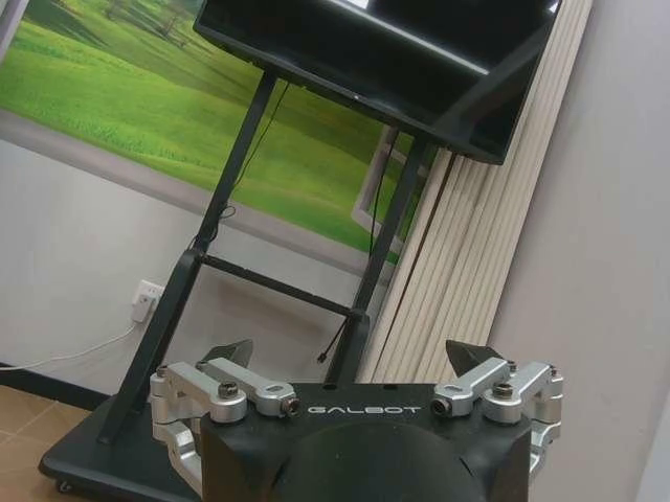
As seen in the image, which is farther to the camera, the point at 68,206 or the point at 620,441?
the point at 68,206

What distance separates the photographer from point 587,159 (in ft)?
3.961

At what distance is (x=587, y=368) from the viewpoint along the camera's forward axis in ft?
3.154

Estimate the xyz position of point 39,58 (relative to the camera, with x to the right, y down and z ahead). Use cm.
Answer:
(-86.4, -58.8, 120.5)

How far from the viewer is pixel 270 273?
52.20 inches

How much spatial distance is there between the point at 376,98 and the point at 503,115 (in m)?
0.378

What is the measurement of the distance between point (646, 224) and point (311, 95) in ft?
3.293

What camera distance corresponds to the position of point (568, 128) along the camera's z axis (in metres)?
1.340

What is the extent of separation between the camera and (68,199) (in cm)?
122.4

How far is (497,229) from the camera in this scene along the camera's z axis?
1.308 meters

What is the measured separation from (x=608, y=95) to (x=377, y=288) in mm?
919

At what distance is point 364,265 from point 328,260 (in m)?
0.126

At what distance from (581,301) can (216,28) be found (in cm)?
119.6

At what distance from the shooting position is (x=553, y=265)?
46.70 inches

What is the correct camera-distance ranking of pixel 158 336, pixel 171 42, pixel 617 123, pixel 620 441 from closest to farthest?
pixel 620 441 → pixel 158 336 → pixel 617 123 → pixel 171 42

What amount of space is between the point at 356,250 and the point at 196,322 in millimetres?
568

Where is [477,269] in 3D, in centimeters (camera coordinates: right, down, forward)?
(47.4, 4.7, 129.7)

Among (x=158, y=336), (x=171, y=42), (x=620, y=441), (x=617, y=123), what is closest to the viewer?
(x=620, y=441)

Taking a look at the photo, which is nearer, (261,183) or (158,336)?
(158,336)

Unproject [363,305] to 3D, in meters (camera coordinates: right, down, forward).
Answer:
(0.105, 0.155, 1.238)

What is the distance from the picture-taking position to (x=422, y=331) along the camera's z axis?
1267 millimetres

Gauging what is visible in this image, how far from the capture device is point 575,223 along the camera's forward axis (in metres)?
1.166
